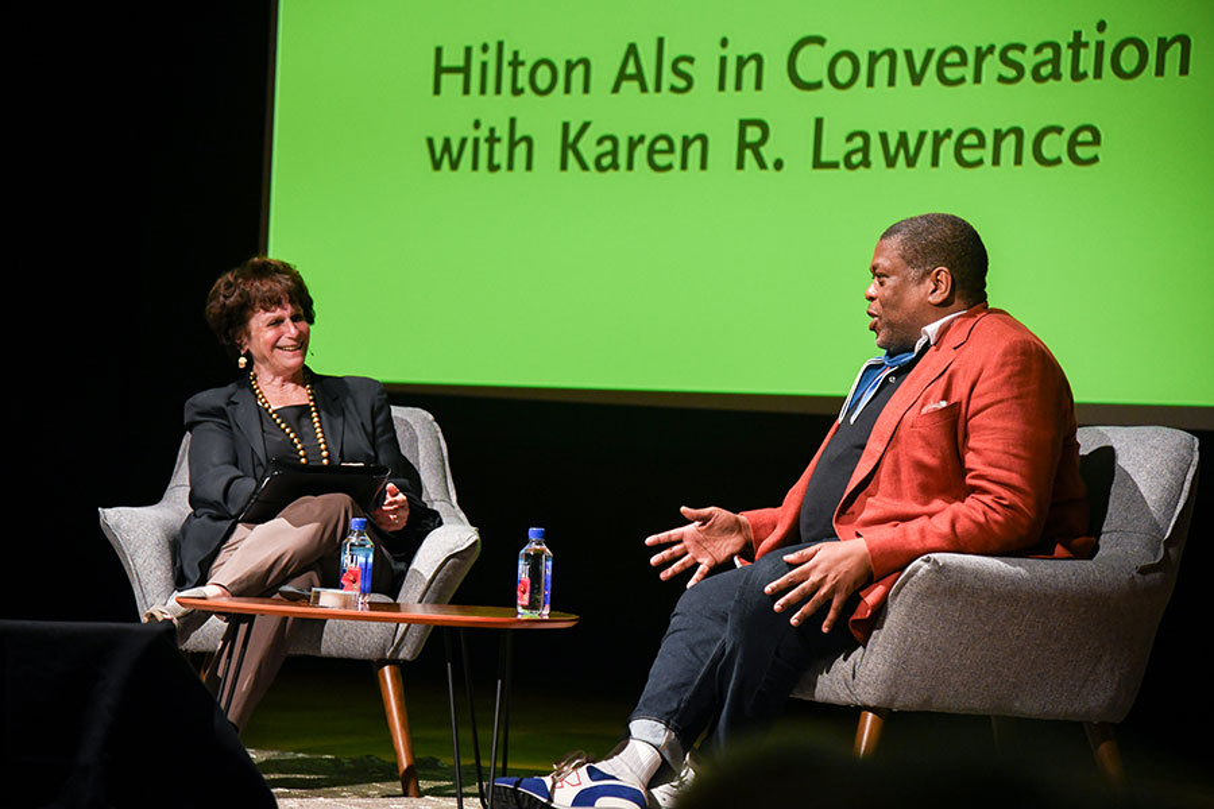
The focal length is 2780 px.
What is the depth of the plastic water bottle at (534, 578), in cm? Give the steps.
Opposite edges: (537, 527), (532, 618)
Actual span ≈ 19.0 cm
Span in pixels = √((537 − 532)² + (618 − 527)²) = 91 px
Distance from the camera = focal length × actual span / span in pixels = 2780 × 19.0 / 91 = 580.4 cm
